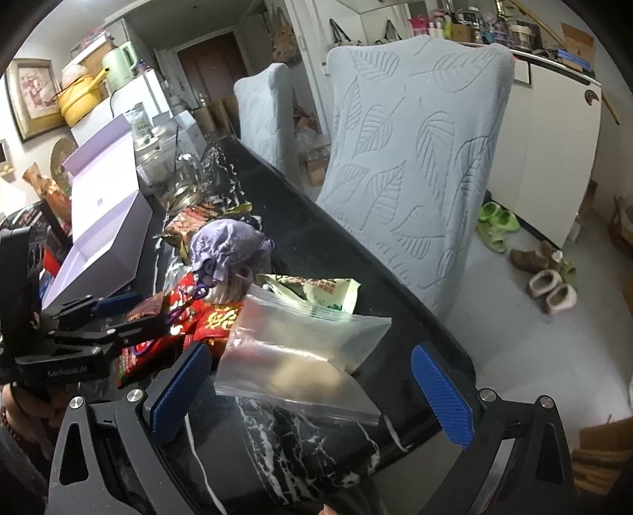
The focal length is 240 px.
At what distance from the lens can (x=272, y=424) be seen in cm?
12.6

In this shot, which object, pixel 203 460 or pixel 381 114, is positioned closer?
pixel 203 460

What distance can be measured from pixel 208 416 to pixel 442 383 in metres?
0.146

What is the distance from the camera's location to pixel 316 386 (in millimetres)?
114

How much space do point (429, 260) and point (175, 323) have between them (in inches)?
15.33

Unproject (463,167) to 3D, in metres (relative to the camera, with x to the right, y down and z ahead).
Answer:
(0.230, -0.155, 0.292)

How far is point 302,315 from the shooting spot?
13.9 centimetres

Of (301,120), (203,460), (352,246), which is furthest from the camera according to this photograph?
(301,120)

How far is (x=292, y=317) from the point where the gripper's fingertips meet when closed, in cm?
1.8

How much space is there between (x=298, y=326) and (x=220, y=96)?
13.731ft

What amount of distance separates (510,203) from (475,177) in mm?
1204

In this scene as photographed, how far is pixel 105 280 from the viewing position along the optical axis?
24.9 cm

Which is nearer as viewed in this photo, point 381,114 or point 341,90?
point 381,114

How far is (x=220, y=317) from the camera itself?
0.157 m

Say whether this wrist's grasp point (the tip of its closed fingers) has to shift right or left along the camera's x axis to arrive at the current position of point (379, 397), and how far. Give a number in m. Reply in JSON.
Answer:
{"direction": "right", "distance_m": 0.039}

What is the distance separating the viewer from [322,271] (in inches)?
7.96

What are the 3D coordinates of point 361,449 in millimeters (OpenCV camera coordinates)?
(27, 98, 106)

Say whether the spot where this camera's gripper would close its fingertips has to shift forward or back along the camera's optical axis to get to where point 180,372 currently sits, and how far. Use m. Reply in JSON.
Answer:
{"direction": "back", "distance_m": 0.048}

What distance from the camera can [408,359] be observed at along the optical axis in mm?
136

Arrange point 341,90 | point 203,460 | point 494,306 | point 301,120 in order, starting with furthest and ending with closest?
1. point 301,120
2. point 494,306
3. point 341,90
4. point 203,460

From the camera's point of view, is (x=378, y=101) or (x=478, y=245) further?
(x=478, y=245)

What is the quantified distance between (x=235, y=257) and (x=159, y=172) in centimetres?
25.6

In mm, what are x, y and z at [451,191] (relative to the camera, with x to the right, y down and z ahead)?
(220, -123, 324)

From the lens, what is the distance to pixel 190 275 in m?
0.201

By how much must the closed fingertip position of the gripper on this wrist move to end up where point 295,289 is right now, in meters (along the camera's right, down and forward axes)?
(-0.012, -0.024, 0.032)

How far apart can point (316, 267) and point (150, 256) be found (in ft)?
0.836

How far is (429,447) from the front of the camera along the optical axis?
9.8 cm
